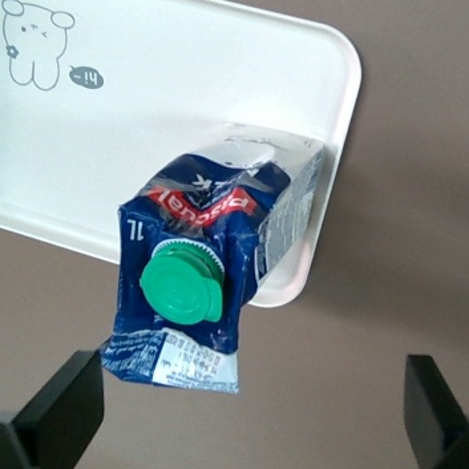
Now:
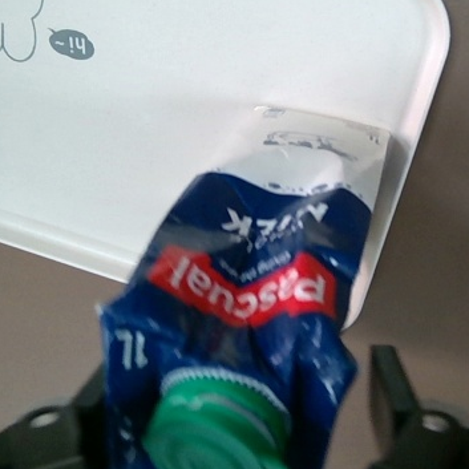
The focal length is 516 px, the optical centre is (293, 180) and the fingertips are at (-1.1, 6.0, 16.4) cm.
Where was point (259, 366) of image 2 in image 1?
[207, 239]
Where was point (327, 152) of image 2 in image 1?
[266, 145]
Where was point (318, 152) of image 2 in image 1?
[260, 145]
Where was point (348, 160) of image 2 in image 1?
[280, 150]
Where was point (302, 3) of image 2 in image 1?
[257, 49]
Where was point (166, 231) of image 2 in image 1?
[156, 180]
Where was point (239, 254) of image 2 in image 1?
[202, 197]
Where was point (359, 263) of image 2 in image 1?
[275, 201]
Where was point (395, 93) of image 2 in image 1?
[326, 114]
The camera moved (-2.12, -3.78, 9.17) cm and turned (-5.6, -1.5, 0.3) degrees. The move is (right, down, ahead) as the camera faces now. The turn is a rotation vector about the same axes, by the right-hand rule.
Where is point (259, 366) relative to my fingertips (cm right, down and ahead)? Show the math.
Same point in image 1: (207, 239)
Lens distortion: small
With the camera's turn undone = (207, 239) rotated by (5.6, 1.5, -0.3) degrees = (222, 189)
Disparity in y = 189 - 366 = -177 px
Pixels from centre = 189 - 180 = 9 px
Depth = (focal length * move down - pixels from centre * move ahead) / disparity = (516 * (-3.78) - 9 * 9.17) / (-177) = (-1950.48 - 82.53) / (-177) = -2033.01 / (-177) = 11.5 cm
Right of the camera = (x - centre x) * depth / focal length = (259 - 293) * 11.5 / 516 = -0.8 cm
Down from the camera = (y - centre y) * depth / focal length = (366 - 180) * 11.5 / 516 = 4.1 cm
From the fingertips = (right, down, depth) - fingertips = (-0.8, 4.1, 11.5) - (-1.1, 6.0, 16.4) = (0.3, -1.9, -4.9) cm
Would closing now pinch that exact spot? no
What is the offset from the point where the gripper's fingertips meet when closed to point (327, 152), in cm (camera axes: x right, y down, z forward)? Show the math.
Same point in image 1: (266, 145)
Lens distortion: small
With the camera's turn undone = (266, 145) rotated by (5.6, 1.5, -0.3) degrees = (279, 94)
Disparity in y = 94 - 152 = -58 px
Pixels from centre = 94 - 180 = -86 px
Depth = (focal length * move down - pixels from centre * move ahead) / disparity = (516 * (-3.78) - (-86) * 9.17) / (-58) = (-1950.48 - (-788.62)) / (-58) = -1161.86 / (-58) = 20.0 cm
Right of the camera = (x - centre x) * depth / focal length = (327 - 293) * 20.0 / 516 = 1.3 cm
Down from the camera = (y - centre y) * depth / focal length = (152 - 180) * 20.0 / 516 = -1.1 cm
From the fingertips = (right, down, depth) - fingertips = (1.3, -1.1, 20.0) - (-1.1, 6.0, 16.4) = (2.4, -7.1, 3.6) cm
Would closing now pinch that exact spot? no
